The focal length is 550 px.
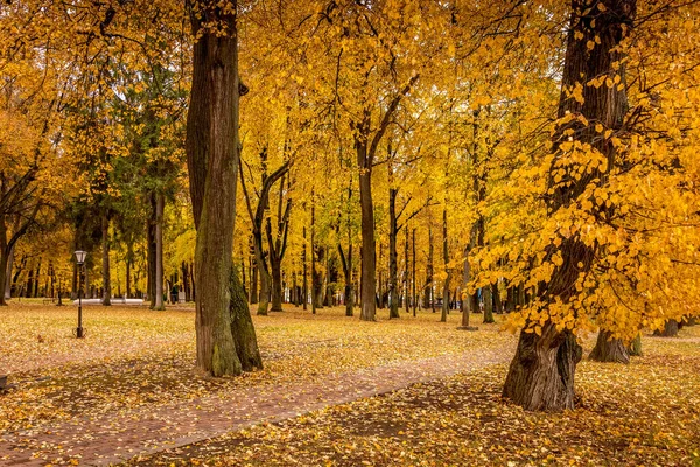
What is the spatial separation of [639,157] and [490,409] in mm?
4408

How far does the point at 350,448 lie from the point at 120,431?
2.70 m

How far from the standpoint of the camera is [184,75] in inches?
515

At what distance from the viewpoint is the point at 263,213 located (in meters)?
26.6

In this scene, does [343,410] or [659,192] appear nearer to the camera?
[659,192]

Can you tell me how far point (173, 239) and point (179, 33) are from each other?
30.4 meters

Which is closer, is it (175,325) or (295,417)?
(295,417)

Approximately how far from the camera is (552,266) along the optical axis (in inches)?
227

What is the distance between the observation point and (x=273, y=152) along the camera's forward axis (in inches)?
1059

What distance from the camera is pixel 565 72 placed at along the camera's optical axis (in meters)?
7.70

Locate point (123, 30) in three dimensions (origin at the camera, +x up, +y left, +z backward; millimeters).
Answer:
(4171, 4676, -11242)

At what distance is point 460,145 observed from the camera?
20.2m

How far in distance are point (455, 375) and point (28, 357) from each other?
8.87 metres

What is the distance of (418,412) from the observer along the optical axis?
763cm

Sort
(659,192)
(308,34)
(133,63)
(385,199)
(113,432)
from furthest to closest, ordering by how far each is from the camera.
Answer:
(385,199)
(133,63)
(308,34)
(113,432)
(659,192)

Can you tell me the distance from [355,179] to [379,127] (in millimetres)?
7460

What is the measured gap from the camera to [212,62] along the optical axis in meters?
9.75

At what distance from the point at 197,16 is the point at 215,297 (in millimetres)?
4909

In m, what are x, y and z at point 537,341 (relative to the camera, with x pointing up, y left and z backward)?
(-1.54, -2.67, -7.77)

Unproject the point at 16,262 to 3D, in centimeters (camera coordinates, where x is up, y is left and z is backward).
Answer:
(-236, 2755, -4512)

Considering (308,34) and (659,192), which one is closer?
(659,192)

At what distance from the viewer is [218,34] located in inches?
366

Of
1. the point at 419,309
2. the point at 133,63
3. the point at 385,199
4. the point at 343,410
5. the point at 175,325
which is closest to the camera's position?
the point at 343,410
